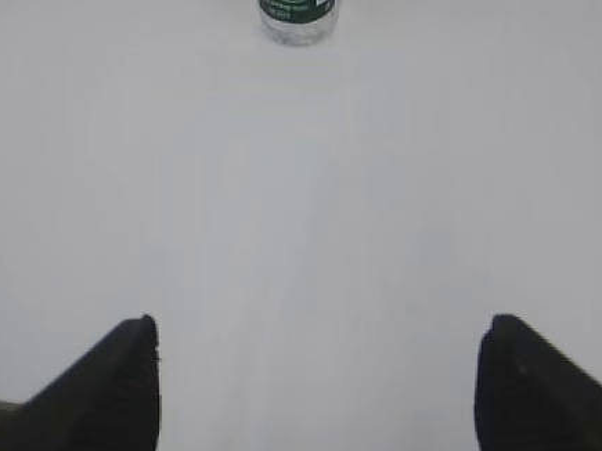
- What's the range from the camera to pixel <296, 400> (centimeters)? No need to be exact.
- 36 cm.
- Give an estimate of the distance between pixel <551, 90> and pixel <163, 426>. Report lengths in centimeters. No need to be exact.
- 34 cm.
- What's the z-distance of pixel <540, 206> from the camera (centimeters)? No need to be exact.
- 42 cm.
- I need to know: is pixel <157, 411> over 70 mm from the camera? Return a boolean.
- True
